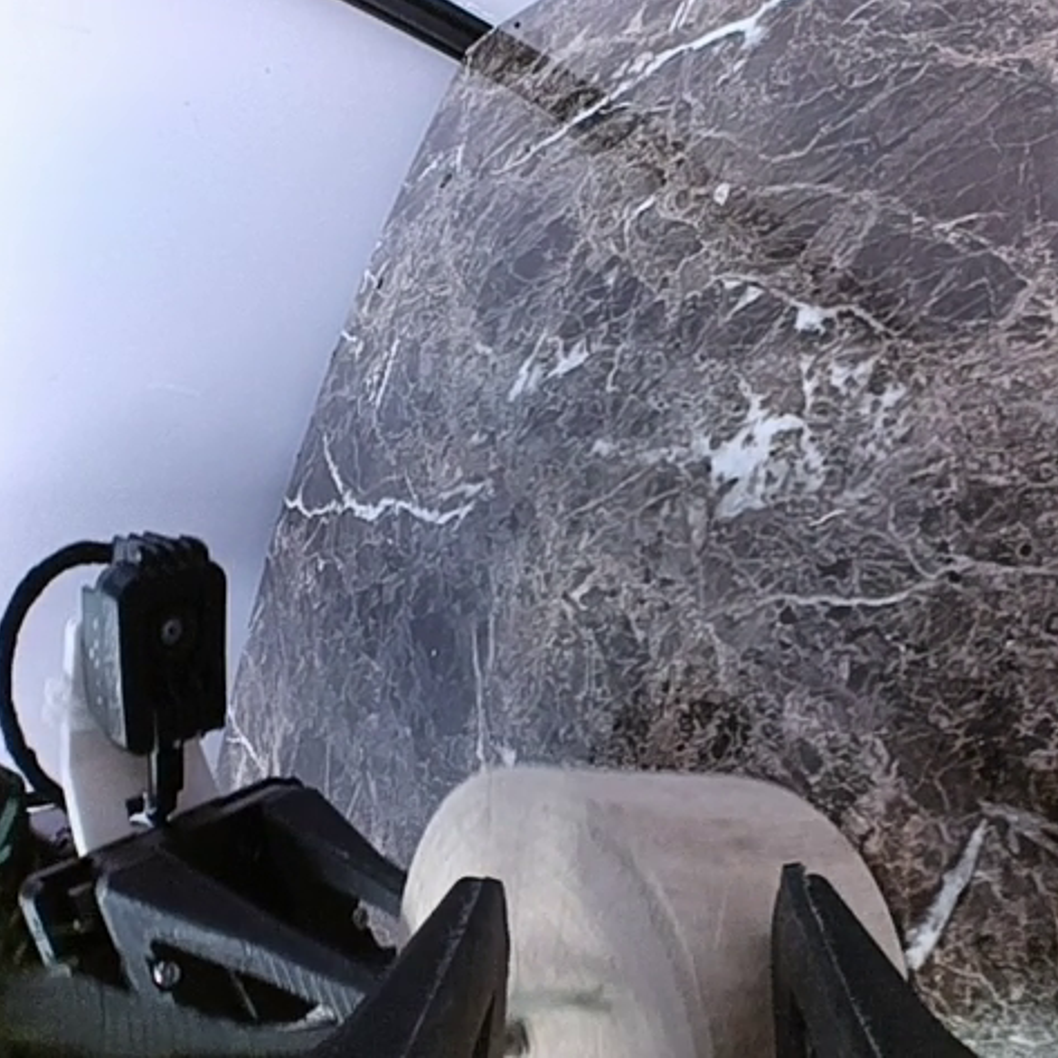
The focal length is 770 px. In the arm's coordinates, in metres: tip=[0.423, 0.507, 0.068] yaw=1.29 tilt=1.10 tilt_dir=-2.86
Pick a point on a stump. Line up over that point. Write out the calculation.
Stump: pixel (636, 868)
Where the gripper would land: (645, 911)
Gap right in the picture ≈ -0.002 m
Gap up in the picture ≈ 0.007 m
Picture right, in the arm's axes = (cos(yaw), sin(yaw)) = (cos(1.29), sin(1.29)) = (0.277, 0.961)
Picture up, in the arm's axes = (-sin(yaw), cos(yaw)) = (-0.961, 0.277)
Move = gap right · picture right + gap up · picture up = -0.002 · (0.277, 0.961) + 0.007 · (-0.961, 0.277) = (-0.007, 0.000) m
New position = tip + move = (0.423, 0.507) + (-0.007, 0.000) = (0.416, 0.507) m
Length of the move = √((-0.007)² + 0.000²) = 0.007 m
Already lined up (within 0.02 m)? 0.007 < 0.02, so yes
